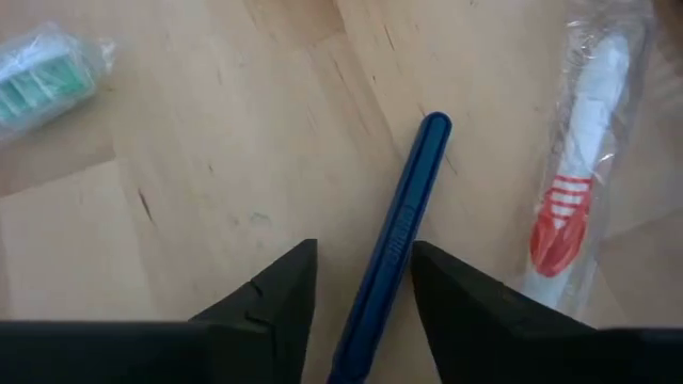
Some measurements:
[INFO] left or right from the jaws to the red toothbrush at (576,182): right
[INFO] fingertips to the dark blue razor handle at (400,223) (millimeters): 13
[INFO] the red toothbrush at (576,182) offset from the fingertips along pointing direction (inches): 0.4
